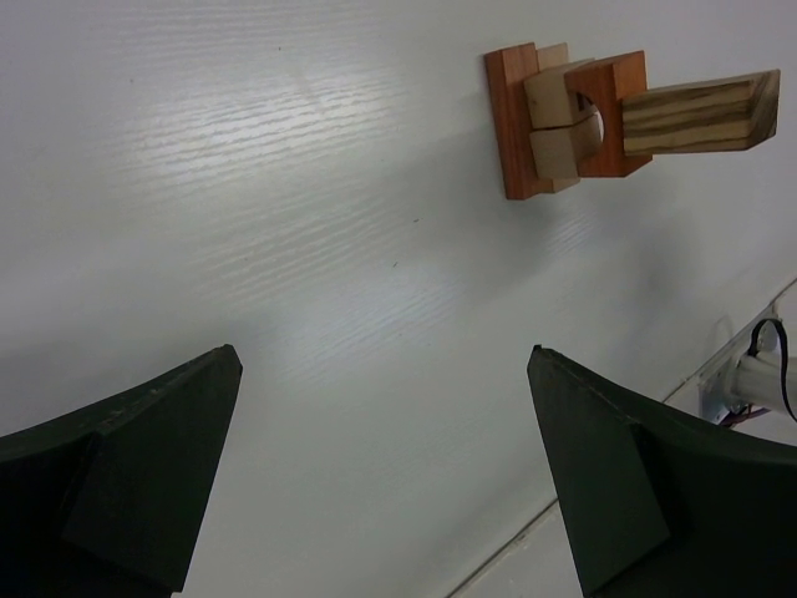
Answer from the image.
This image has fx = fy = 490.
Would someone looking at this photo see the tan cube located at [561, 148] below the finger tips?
No.
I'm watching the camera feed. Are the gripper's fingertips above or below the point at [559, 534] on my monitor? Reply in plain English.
The gripper's fingertips appear above the point at [559, 534] in the picture.
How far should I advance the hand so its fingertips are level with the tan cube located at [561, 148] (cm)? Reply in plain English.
Ignoring sideways offset, the tan cube located at [561, 148] is ahead of the fingertips along the tool axis by 17.1 centimeters.
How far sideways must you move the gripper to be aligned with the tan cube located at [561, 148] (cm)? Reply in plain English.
The lateral offset of the tan cube located at [561, 148] from the gripper fingertips is 10.2 centimeters to the right.
